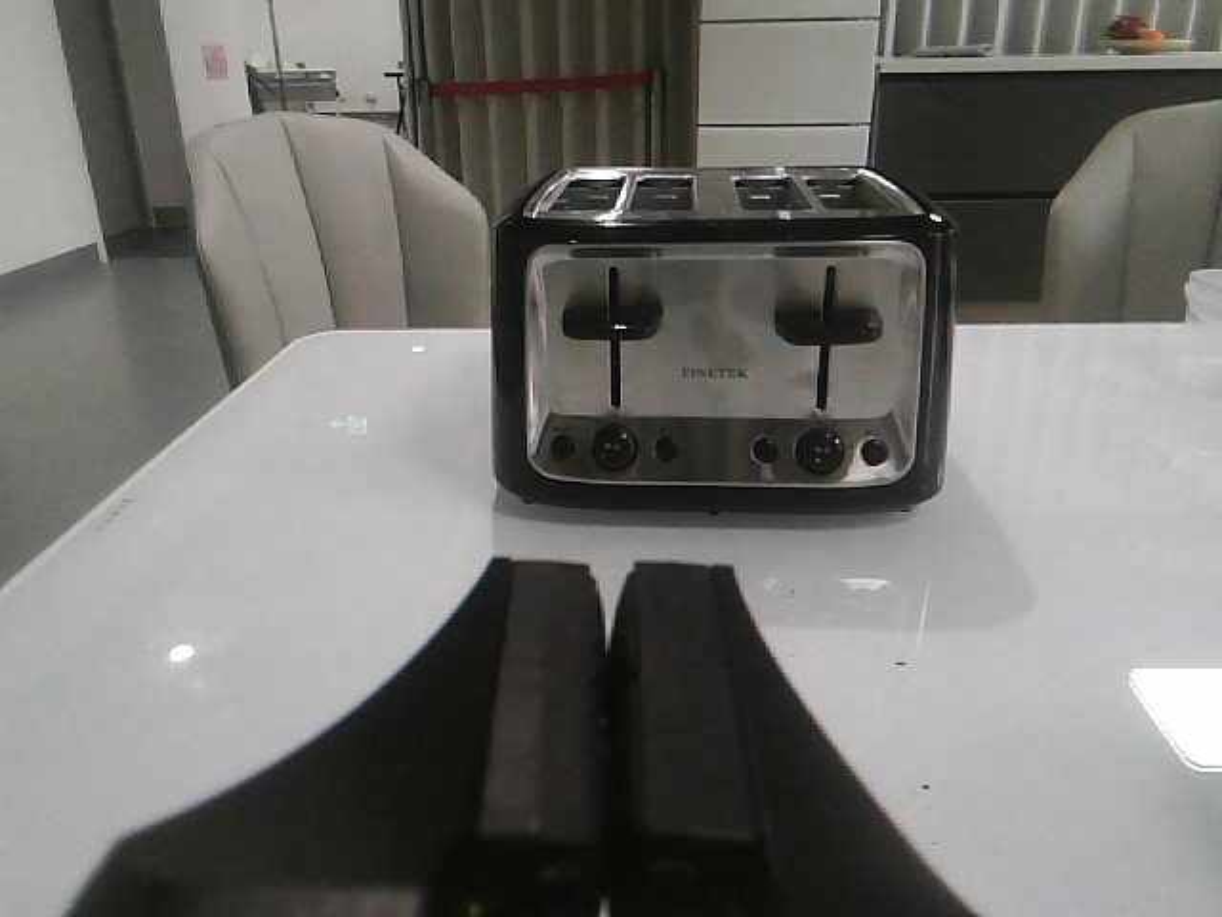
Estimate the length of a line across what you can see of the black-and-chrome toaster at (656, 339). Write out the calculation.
Actual span ≈ 24.8 cm
Opposite edges: (493, 339), (949, 339)
Apparent span = 949 − 493 = 456 px
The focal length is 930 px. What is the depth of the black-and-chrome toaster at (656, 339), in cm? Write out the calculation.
Distance from the camera = focal length × actual span ÷ apparent span = 930 × 24.8 ÷ 456 = 50.6 cm
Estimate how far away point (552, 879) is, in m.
0.07
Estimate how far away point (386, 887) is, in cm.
5.9
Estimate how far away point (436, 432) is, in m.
0.69
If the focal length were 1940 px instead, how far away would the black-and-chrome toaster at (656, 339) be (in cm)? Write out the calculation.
Distance from the camera = focal length × actual span ÷ apparent span = 1940 × 24.8 ÷ 456 = 105.5 cm
